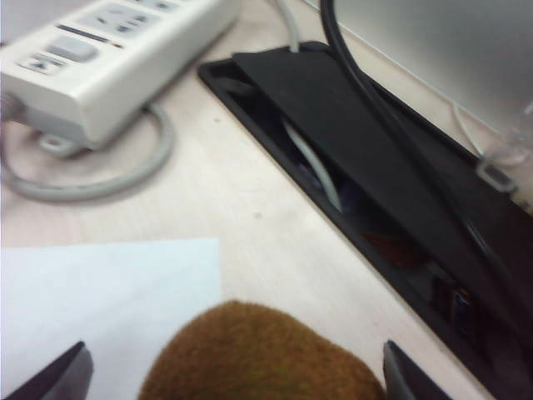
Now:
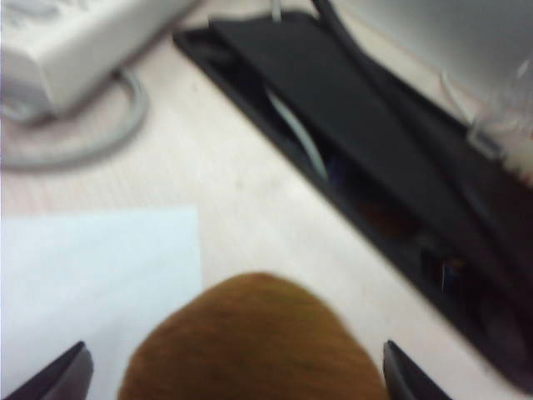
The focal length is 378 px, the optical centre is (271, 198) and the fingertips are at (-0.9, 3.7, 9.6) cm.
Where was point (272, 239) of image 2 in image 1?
[288, 270]
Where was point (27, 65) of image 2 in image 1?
[67, 105]
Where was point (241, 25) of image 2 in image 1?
[261, 58]
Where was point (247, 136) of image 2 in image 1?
[266, 168]
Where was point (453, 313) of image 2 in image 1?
[460, 346]
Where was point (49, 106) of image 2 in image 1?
[86, 142]
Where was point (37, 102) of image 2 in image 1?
[76, 139]
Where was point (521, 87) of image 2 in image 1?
[530, 124]
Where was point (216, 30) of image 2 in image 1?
[236, 63]
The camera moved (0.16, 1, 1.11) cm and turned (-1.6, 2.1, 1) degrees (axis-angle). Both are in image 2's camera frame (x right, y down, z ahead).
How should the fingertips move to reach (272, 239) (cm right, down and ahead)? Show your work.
In image 1: (288, 270)
Lens distortion: small
Corrected for the turn = (288, 270) rotated by (1.6, -2.1, -1) degrees = (275, 259)
Parallax in y = 259 - 239 = 20 px
Pixels from centre = 259 - 198 = 61 px
Depth = (focal length * move down - pixels from centre * move ahead) / parallax = (378 * 1 - 61 * 1.11) / 20 = (378 - 67.71) / 20 = 310.29 / 20 = 15.5 cm
Right of the camera = (x - centre x) * depth / focal length = (272 - 271) * 15.5 / 378 = 0.0 cm
Down from the camera = (y - centre y) * depth / focal length = (239 - 198) * 15.5 / 378 = 1.7 cm
Offset = (right, down, depth) - fingertips = (0.0, 1.7, 15.5) - (-0.9, 3.7, 9.6) = (0.9, -2.0, 5.9) cm
Between the fingers? no
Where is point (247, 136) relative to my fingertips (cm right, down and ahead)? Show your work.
In image 1: (266, 168)
Lens distortion: small
Corrected for the turn = (266, 168) rotated by (1.6, -2.1, -1) degrees = (251, 158)
Parallax in y = 158 - 136 = 22 px
Pixels from centre = 158 - 198 = -40 px
Depth = (focal length * move down - pixels from centre * move ahead) / parallax = (378 * 1 - (-40) * 1.11) / 22 = (378 - (-44.4)) / 22 = 422.4 / 22 = 19.2 cm
Right of the camera = (x - centre x) * depth / focal length = (247 - 271) * 19.2 / 378 = -1.2 cm
Down from the camera = (y - centre y) * depth / focal length = (136 - 198) * 19.2 / 378 = -3.1 cm
Offset = (right, down, depth) - fingertips = (-1.2, -3.1, 19.2) - (-0.9, 3.7, 9.6) = (-0.3, -6.8, 9.6) cm
Between the fingers? no
